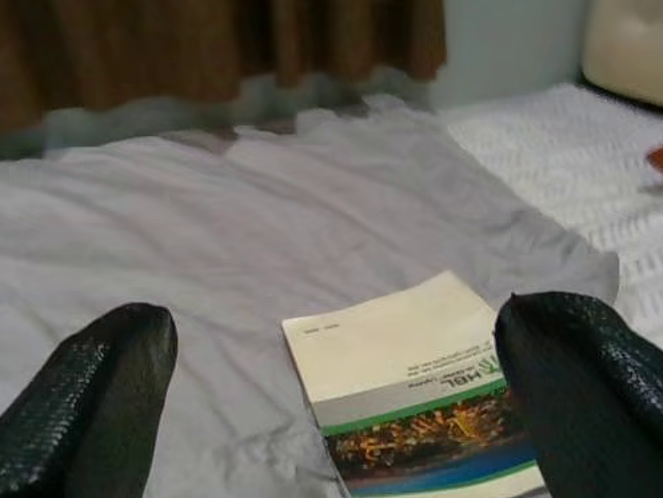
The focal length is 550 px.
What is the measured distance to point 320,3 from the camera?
0.99 m

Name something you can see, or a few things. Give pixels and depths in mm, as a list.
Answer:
- book (426,394): 454 mm

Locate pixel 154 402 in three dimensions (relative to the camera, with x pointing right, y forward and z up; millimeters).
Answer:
(-31, 90, -27)

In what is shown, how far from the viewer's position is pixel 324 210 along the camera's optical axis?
2.577 feet

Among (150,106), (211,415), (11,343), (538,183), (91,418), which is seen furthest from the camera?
(150,106)

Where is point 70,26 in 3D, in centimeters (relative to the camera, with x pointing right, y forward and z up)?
(-44.0, 89.2, 37.5)

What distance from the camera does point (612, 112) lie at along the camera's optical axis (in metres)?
1.11

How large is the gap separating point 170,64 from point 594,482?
3.275 ft

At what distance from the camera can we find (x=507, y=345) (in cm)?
10.0

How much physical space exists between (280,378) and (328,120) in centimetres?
68.0

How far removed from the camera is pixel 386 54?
3.534ft

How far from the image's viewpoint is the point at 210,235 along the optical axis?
0.74m

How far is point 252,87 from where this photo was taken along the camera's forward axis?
1062 mm

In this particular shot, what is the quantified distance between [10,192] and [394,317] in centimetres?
67.6

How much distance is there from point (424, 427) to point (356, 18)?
77.7 centimetres

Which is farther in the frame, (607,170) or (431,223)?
(607,170)

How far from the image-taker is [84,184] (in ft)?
2.88

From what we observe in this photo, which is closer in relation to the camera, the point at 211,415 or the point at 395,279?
the point at 211,415
